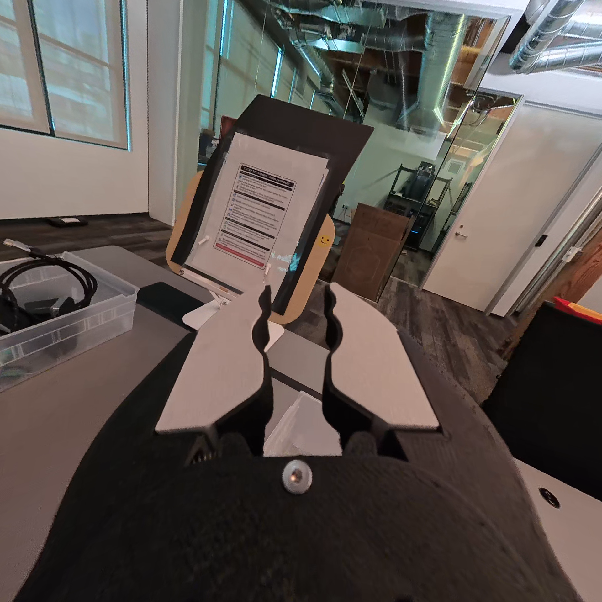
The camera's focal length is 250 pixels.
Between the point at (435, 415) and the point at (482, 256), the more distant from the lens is the point at (482, 256).
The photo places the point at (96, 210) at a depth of 2.80 m.
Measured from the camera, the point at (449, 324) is 2.94 m away.
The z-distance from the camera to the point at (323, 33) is 3.29 m.
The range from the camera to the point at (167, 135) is 2.90 m.
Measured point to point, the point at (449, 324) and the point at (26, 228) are 4.33 m apart.
